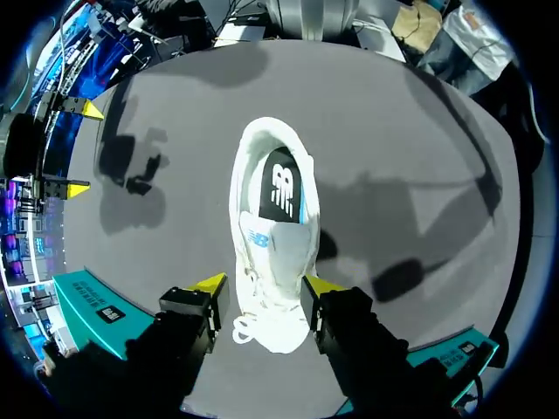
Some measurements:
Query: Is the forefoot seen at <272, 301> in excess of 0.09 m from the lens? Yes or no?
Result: yes
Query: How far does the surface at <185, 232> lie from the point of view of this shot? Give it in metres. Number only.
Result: 0.273
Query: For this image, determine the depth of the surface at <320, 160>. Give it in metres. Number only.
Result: 0.251
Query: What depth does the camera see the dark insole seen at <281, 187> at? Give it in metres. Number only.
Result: 0.209
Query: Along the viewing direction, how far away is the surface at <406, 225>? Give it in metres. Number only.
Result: 0.230
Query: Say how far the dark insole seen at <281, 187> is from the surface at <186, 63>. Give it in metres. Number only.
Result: 0.392
